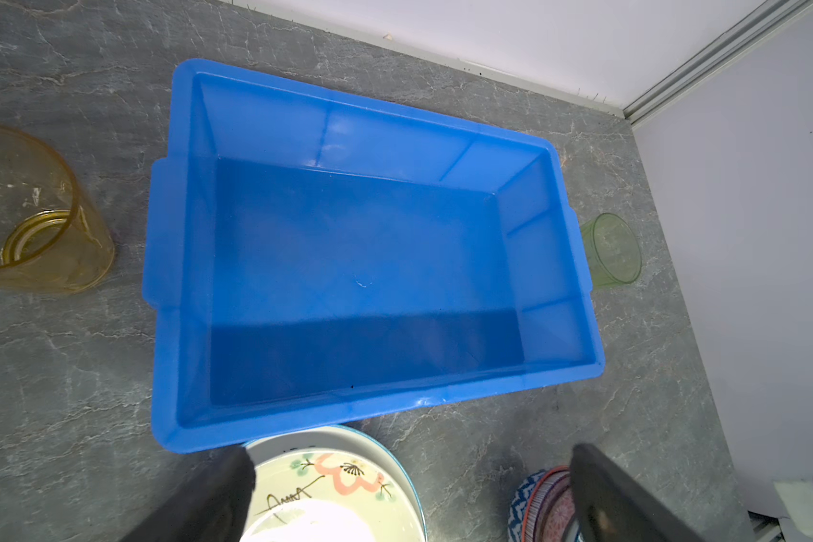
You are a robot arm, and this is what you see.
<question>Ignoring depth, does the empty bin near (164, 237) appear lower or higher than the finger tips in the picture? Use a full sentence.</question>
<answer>The empty bin near (164, 237) is higher in the picture.</answer>
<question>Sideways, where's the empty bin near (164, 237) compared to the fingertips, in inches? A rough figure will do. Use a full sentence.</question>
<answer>With respect to the gripper tips, the lateral displacement of the empty bin near (164, 237) is 6 inches to the left.</answer>
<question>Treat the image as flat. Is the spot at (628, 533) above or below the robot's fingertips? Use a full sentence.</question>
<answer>The spot at (628, 533) appears below the robot's fingertips in the image.</answer>
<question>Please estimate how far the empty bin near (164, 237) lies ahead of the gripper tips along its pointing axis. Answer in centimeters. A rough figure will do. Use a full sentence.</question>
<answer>Only counting the approach direction, the empty bin near (164, 237) is forward of the fingertip plane by 13 centimeters.</answer>
